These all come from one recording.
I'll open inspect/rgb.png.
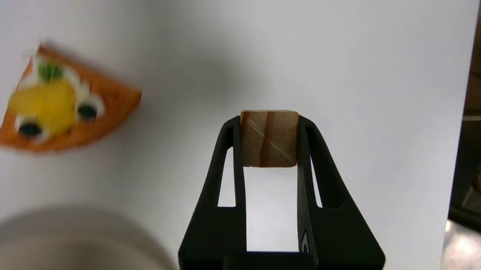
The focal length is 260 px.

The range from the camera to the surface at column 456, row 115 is 29.4 centimeters.
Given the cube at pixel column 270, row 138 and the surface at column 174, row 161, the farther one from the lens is the surface at column 174, row 161.
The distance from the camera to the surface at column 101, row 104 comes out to 19.6 centimeters.
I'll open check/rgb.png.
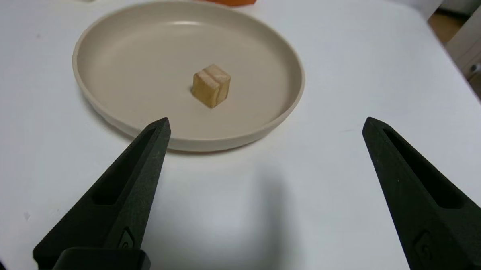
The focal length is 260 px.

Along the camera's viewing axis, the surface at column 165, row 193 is 19.2 centimeters out.
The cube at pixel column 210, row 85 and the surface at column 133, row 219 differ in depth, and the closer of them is the surface at column 133, row 219.
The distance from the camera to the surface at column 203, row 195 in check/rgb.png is 19.7 centimeters.
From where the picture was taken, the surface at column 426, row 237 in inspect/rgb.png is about 29.4 centimeters away.
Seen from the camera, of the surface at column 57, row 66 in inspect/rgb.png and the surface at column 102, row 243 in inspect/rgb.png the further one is the surface at column 102, row 243 in inspect/rgb.png.
